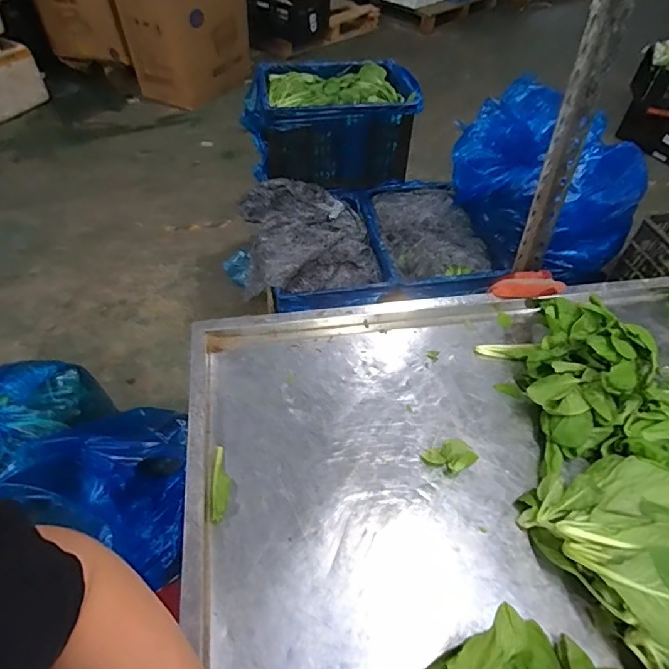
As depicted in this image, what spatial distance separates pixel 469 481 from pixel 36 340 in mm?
1643

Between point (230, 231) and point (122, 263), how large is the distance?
467mm

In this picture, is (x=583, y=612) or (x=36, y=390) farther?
(x=36, y=390)

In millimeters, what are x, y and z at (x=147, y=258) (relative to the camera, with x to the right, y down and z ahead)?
(-786, -321, 1947)

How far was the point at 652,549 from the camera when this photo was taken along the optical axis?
1.372 ft

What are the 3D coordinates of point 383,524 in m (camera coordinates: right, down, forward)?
(0.052, 0.202, 0.491)

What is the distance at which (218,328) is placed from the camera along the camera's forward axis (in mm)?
626

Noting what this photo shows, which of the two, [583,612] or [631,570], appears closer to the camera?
[631,570]

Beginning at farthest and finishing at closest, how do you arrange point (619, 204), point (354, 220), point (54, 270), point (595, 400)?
point (54, 270), point (354, 220), point (619, 204), point (595, 400)

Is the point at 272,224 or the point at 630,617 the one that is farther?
the point at 272,224

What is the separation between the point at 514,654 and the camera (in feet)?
1.192

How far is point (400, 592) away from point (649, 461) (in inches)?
11.78

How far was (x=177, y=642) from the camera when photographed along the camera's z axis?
30.9 centimetres

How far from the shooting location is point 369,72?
61.46 inches

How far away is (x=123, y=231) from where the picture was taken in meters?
2.011

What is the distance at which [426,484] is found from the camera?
0.522 metres

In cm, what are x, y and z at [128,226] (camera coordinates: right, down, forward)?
(-90.2, -47.2, 202.7)

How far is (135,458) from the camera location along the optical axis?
1.065m

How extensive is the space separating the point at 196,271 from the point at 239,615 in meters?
1.618

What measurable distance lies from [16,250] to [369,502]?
1.992 m

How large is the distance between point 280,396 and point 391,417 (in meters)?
0.141

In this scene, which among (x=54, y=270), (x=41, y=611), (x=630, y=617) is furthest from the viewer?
(x=54, y=270)

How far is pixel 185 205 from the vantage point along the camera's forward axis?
2146 millimetres
